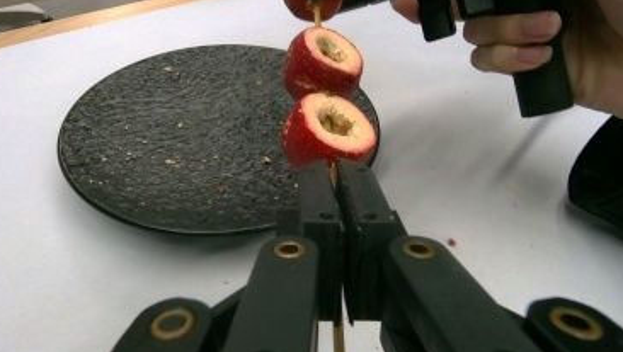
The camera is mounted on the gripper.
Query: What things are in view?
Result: Skewered red fruit, a round plate, black grippers, a hand, a table
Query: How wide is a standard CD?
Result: 12 cm across
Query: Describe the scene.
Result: A black gripper holds a thin stick threaded with hollowed red fruit pieces above a white surface. A dark round plate with small crumbs on it sits to the left. At the top right, a hand is holding another black device.
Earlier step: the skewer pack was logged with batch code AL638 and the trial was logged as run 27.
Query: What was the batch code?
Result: AL638
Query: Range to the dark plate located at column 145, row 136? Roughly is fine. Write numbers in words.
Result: twenty-four centimetres
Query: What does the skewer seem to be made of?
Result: It seems to be made of wood or bamboo.
